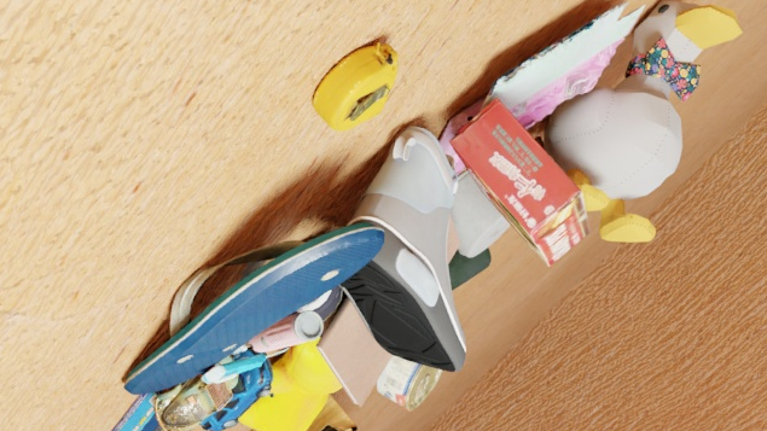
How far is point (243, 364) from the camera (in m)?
1.051
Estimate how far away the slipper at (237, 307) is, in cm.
91.1
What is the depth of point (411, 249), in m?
0.974
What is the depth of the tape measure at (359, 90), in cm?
76.7
